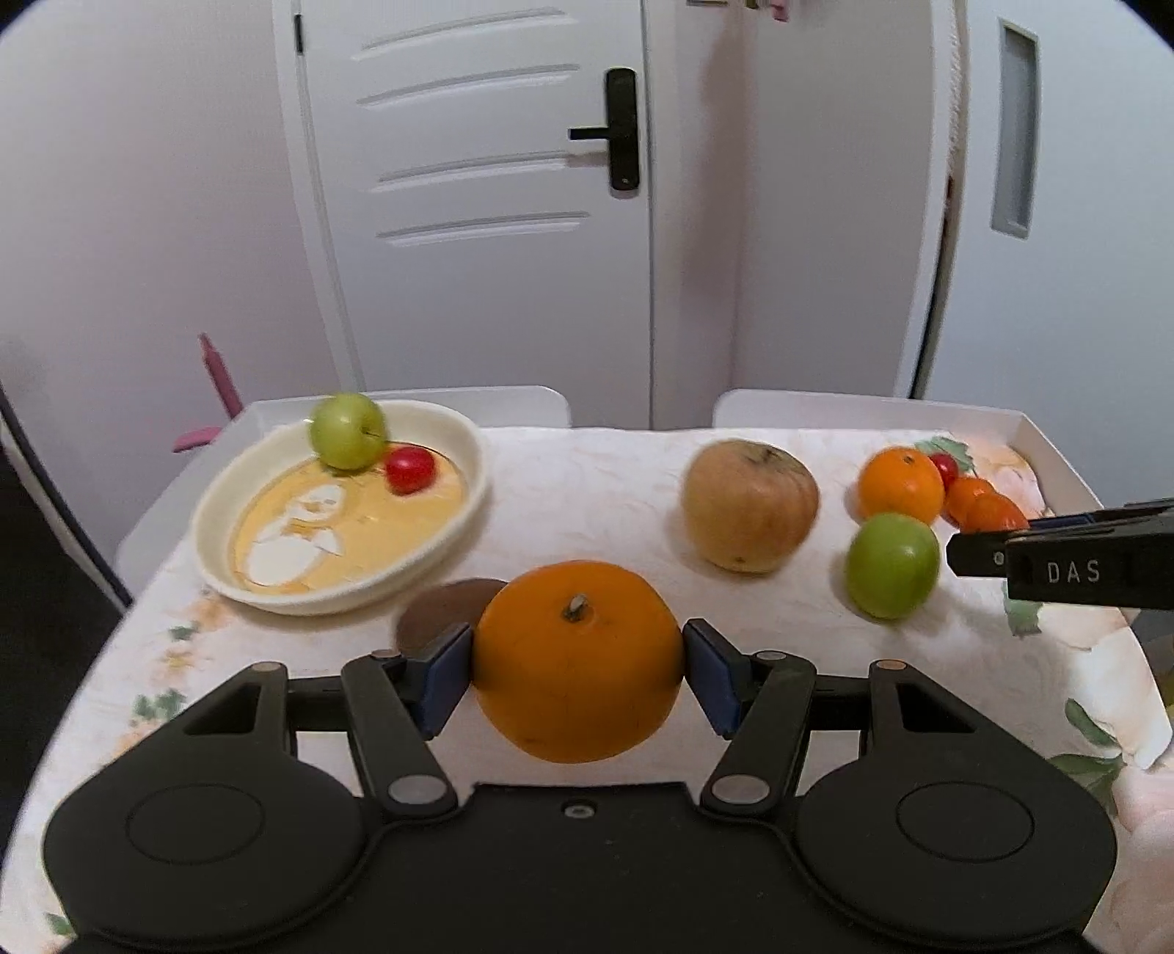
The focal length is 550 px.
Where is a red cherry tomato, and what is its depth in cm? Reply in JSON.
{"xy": [410, 469], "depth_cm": 34.0}
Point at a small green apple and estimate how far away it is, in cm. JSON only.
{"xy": [348, 431], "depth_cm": 34.7}
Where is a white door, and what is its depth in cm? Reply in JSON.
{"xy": [476, 184], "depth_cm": 104.7}
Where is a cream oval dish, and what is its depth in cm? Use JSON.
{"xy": [221, 558], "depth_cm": 29.2}
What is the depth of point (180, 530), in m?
0.316
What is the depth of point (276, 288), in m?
1.045
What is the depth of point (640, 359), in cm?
129.5
